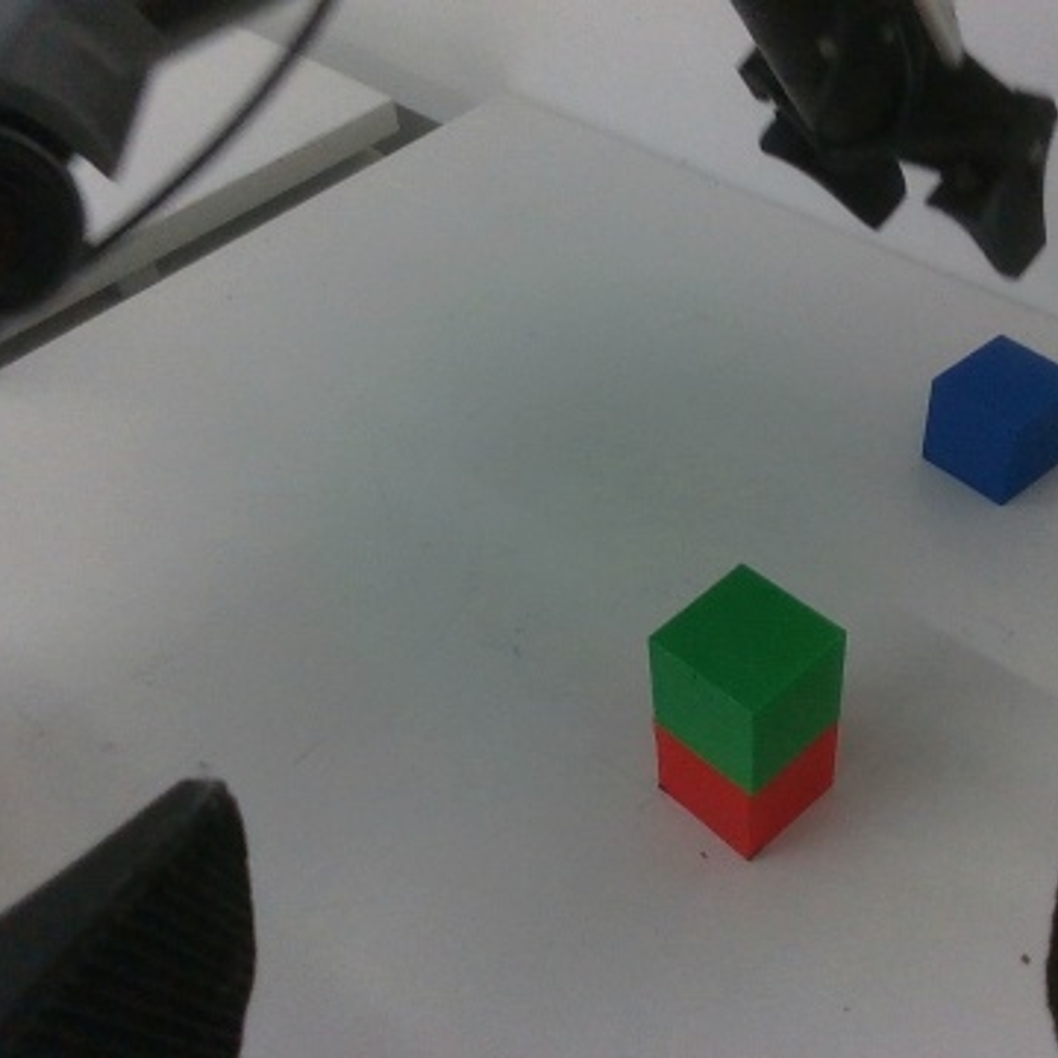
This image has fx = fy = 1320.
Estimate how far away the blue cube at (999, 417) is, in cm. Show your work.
Physical size ≈ 6.9 cm
Edge pixels: (965, 482), (1035, 352)
Apparent size = √((1035 − 965)² + (482 − 352)²) = 148 px
Depth = focal length × physical size ÷ apparent size = 1320 × 6.9 ÷ 148 = 61.5 cm
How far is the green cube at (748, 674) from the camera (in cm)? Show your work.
Physical size ≈ 6.8 cm
Edge pixels: (683, 740), (812, 611)
Apparent size = √((812 − 683)² + (740 − 611)²) = 182 px
Depth = focal length × physical size ÷ apparent size = 1320 × 6.8 ÷ 182 = 49.3 cm
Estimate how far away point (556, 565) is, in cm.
63.0
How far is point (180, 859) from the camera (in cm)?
10.0
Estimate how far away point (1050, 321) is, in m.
0.736
